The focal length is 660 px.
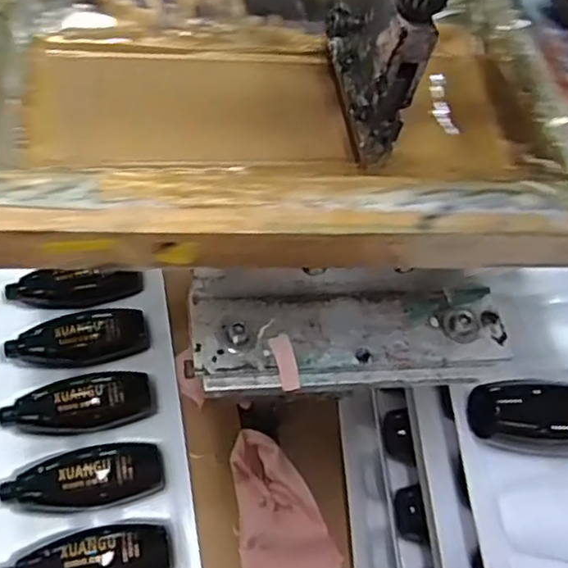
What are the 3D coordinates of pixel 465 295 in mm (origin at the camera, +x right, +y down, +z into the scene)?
(84, 5, 316)

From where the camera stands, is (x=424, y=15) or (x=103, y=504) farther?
(x=103, y=504)

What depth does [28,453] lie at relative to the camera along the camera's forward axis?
0.438 metres

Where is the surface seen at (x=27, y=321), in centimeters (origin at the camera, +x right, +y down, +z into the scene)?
(-19.5, 2.8, 48.5)

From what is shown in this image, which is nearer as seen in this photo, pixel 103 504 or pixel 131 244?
pixel 131 244

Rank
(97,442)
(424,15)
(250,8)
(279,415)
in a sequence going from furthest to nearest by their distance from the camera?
(279,415)
(97,442)
(250,8)
(424,15)

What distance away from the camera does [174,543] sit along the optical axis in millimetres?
428

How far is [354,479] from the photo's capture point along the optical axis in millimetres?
471

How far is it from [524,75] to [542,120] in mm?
30

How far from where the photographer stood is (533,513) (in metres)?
0.360

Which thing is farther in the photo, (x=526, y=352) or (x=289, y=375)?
(x=526, y=352)

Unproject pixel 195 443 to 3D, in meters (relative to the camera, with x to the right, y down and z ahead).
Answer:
(-0.065, 0.114, 0.479)

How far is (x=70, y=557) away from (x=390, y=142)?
0.310 m

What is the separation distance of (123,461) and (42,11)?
0.925ft

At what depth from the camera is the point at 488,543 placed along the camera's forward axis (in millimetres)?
347

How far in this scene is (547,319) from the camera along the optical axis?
0.430 meters

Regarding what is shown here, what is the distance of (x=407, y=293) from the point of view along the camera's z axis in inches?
12.22

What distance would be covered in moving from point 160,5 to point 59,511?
321 mm

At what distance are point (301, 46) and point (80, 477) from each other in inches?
11.73

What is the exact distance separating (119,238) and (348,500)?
30.9 cm

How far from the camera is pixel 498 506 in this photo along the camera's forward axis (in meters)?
0.360

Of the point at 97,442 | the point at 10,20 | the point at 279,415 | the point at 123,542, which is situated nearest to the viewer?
the point at 10,20

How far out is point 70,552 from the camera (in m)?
0.395
